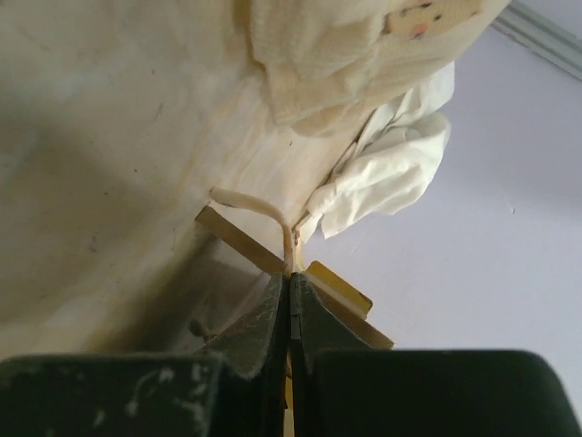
1. Can you tell how far the spot at (519, 308) is from the camera?
0.564 m
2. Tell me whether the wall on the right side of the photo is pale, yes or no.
Yes, the wall is pale.
3. Along the viewing direction, how far away is the plain white cloth at (381, 174)?
0.493 m
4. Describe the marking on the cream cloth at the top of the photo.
It has a small orange and brown design on it.
5. Which has the larger distance to the camera, the spot at (343, 33) or the spot at (203, 56)?
the spot at (203, 56)
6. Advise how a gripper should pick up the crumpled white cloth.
Pinch a raised fold of the fabric and lift it gently.
7. Give me the range from the camera to the spot at (563, 406).
0.031 m
